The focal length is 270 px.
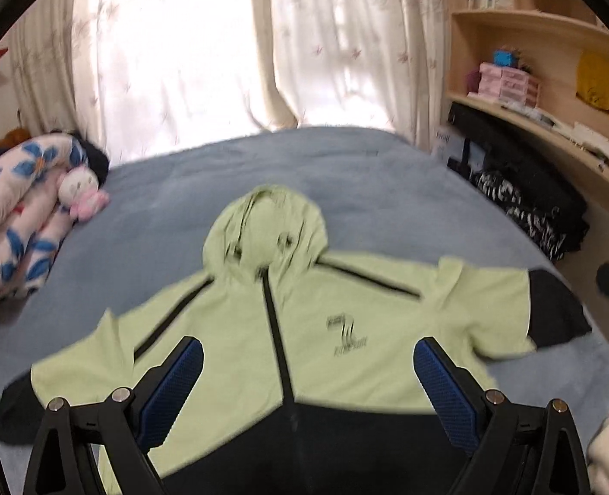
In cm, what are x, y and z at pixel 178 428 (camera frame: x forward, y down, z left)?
(26.5, 23.9, 17.1)

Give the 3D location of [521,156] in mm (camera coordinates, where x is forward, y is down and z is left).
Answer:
(719, -367, -826)

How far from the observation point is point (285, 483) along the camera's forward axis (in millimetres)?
211

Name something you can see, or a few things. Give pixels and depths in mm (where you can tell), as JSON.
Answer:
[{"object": "light green hoodie", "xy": [229, 345], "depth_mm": 382}, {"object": "curtains", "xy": [229, 47], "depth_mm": 900}, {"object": "bed", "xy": [307, 168], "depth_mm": 827}, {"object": "rolled floral quilt", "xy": [9, 215]}]

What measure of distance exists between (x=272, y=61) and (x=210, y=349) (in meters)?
1.152

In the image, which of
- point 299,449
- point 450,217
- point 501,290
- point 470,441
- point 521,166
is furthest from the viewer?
point 521,166

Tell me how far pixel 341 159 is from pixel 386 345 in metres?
0.673

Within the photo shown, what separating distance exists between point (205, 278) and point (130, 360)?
21.6 centimetres

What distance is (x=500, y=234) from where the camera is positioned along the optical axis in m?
0.550

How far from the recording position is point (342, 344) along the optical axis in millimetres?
378

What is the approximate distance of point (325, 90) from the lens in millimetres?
1133

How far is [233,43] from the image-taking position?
0.890 m

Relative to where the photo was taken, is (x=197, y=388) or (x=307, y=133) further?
(x=307, y=133)

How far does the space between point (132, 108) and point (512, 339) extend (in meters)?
1.534

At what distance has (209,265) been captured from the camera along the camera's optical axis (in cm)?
50.8

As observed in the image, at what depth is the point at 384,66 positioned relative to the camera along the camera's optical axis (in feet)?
3.402

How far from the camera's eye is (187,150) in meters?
1.091

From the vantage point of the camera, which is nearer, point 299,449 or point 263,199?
point 299,449
